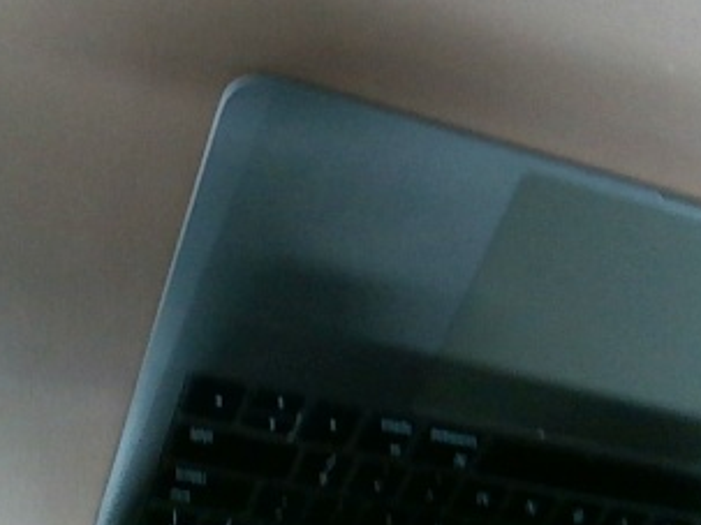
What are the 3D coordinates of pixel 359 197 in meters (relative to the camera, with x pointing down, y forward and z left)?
(-0.018, 0.248, -0.002)

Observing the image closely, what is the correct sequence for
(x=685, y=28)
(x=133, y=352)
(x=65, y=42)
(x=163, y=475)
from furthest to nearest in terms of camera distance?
1. (x=163, y=475)
2. (x=133, y=352)
3. (x=685, y=28)
4. (x=65, y=42)

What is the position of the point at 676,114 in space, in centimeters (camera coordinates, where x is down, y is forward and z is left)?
(-4.1, 25.6, -8.9)

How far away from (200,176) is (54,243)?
0.150ft

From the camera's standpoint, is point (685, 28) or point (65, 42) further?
point (685, 28)

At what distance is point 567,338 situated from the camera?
283 mm

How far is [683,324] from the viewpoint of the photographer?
11.32 inches

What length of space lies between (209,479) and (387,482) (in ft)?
0.20

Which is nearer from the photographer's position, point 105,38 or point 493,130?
point 105,38

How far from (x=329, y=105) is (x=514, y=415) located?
4.87 inches

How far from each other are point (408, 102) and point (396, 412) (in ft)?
0.33

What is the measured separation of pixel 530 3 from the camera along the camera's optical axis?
0.23 m

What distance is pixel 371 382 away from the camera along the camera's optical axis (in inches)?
10.99

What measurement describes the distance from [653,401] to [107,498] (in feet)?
0.60

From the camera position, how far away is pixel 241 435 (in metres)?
0.28

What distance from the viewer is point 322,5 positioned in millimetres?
224

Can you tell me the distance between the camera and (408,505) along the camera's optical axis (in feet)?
1.01

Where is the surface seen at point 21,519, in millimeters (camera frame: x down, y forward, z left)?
(86, 290, 110)

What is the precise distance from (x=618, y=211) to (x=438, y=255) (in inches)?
2.08

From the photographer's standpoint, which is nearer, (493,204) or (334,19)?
(334,19)

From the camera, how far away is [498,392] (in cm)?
28.9

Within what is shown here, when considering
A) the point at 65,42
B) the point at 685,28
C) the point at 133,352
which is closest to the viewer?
the point at 65,42

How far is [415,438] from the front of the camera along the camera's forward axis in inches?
11.53
